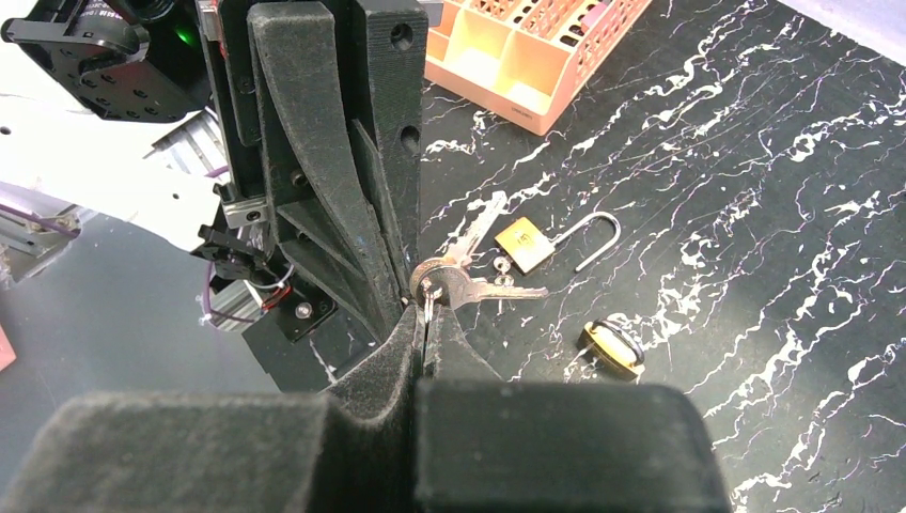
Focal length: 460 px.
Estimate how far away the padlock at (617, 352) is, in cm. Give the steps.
Actual size ≈ 6.8 cm
Edge pixels: (587, 322), (639, 374)
Apparent size = √((639 − 587)² + (374 − 322)²) = 74 px
Distance from the camera = focal length × actual size ÷ apparent size = 460 × 6.8 ÷ 74 = 42.3 cm
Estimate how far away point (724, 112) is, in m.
0.581
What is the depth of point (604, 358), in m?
0.485
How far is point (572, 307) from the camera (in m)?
0.514
